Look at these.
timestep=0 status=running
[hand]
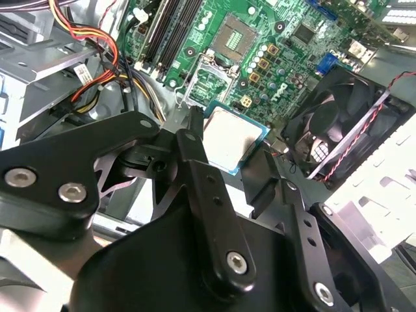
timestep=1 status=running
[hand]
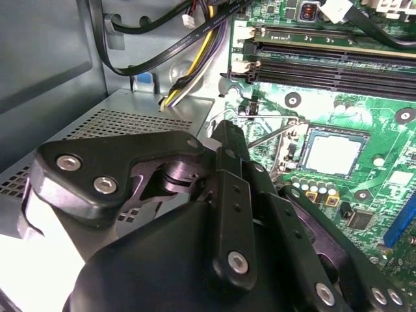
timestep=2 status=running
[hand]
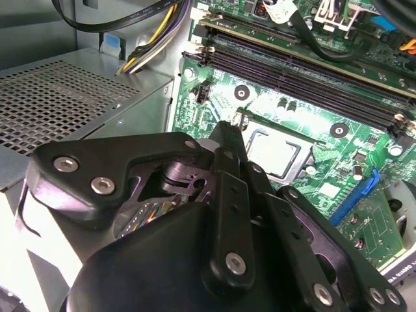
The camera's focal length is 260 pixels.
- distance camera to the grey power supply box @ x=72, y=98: 160 mm
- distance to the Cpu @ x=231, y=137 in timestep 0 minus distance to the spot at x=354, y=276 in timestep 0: 53 mm
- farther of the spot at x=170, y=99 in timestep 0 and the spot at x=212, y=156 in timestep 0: the spot at x=170, y=99 in timestep 0
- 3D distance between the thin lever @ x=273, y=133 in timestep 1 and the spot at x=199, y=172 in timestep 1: 108 mm
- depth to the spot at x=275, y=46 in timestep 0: 299 mm
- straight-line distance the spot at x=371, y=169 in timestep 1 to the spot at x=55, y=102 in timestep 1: 242 mm
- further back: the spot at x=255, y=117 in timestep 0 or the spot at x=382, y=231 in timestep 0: the spot at x=382, y=231 in timestep 0
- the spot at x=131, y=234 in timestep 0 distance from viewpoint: 67 mm
